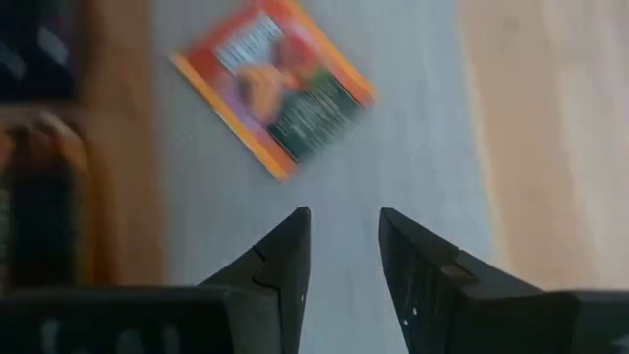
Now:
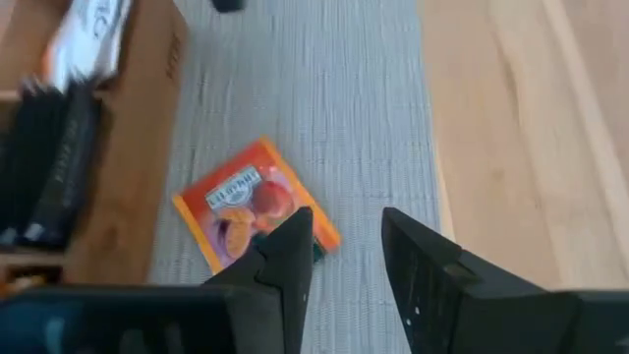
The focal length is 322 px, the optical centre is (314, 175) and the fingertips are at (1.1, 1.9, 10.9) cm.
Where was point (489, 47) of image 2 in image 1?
out of view
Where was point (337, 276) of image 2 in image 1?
[371, 133]
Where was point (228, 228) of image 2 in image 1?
[249, 88]
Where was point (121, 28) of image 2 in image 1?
out of view
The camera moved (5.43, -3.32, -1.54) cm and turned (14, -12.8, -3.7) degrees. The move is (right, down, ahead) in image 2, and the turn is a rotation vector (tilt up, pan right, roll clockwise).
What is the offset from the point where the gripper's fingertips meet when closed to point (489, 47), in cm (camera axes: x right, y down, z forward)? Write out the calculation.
Match in image 1: out of view, so can't triangulate
Estimated depth ≈ 20.5 cm
Right of the camera ≈ 11.3 cm
Down from the camera ≈ -8.2 cm
From the fingertips = (right, down, depth) - fingertips = (11.3, -8.2, 20.5) - (1.1, 1.9, 10.9) = (10.2, -10.1, 9.6) cm
Is that point where the fingertips would close? no
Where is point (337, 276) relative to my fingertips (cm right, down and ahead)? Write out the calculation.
Match in image 1: (371, 133)
Lens distortion: small
Without the rotation = (371, 133) rotated by (-14, 12.8, 3.7) degrees = (450, 219)
Shift in x = 450 - 337 = 113 px
Pixels from centre = 450 - 314 = 136 px
Depth = (focal length * move right - pixels from centre * move ahead) / shift = (322 * 5.43 - 136 * (-1.54)) / 113 = (1748.46 - (-209.44)) / 113 = 1957.9 / 113 = 17.3 cm
Right of the camera = (x - centre x) * depth / focal length = (337 - 314) * 17.3 / 322 = 1.2 cm
Down from the camera = (y - centre y) * depth / focal length = (276 - 175) * 17.3 / 322 = 5.4 cm
From the fingertips = (right, down, depth) - fingertips = (1.2, 5.4, 17.3) - (1.1, 1.9, 10.9) = (0.1, 3.5, 6.4) cm
Is that point where the fingertips would close? no
